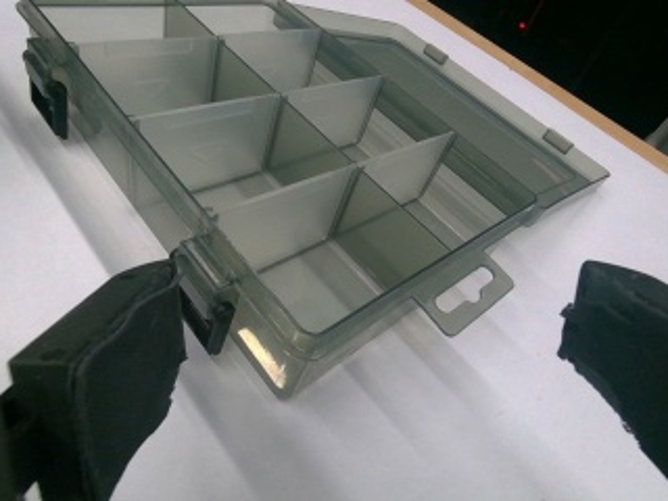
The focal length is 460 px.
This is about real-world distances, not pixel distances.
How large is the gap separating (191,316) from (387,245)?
0.07 meters

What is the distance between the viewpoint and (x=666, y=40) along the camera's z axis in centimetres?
146.1

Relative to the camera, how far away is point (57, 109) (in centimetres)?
17.8

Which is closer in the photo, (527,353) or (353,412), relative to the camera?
(353,412)

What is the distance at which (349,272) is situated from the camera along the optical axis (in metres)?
0.19

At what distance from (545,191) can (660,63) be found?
1.67 m

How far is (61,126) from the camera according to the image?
0.18m

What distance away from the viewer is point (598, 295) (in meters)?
0.08

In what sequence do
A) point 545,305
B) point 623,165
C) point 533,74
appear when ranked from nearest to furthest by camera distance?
point 545,305 < point 623,165 < point 533,74

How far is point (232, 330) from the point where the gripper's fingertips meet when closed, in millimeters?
54

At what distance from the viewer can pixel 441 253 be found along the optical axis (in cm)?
15.4

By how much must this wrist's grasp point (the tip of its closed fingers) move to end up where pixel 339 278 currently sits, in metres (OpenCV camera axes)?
(-0.007, 0.005, 0.072)

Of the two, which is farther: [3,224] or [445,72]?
[445,72]

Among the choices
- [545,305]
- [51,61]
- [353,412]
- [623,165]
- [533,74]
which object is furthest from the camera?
[533,74]

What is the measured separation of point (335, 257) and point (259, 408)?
0.07m

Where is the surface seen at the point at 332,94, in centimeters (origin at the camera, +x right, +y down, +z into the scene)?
(0.0, -7.1, 20.8)

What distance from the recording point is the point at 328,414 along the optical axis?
0.15 m

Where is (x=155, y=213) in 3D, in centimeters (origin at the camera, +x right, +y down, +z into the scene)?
(-6.3, -1.3, 16.1)

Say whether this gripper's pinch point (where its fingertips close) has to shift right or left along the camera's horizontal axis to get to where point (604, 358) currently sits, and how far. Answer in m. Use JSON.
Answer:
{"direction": "right", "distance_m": 0.040}

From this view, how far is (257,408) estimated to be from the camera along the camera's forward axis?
141 millimetres

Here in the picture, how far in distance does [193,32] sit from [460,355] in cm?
19.0

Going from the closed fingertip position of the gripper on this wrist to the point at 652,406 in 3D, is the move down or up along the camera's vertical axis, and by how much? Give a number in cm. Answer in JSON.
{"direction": "down", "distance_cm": 1.8}

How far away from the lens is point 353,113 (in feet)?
0.75

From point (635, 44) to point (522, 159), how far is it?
1586 mm

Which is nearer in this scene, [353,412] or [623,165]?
[353,412]

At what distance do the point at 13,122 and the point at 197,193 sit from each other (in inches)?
3.29

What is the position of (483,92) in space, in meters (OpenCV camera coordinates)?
(0.112, -0.118, 0.337)
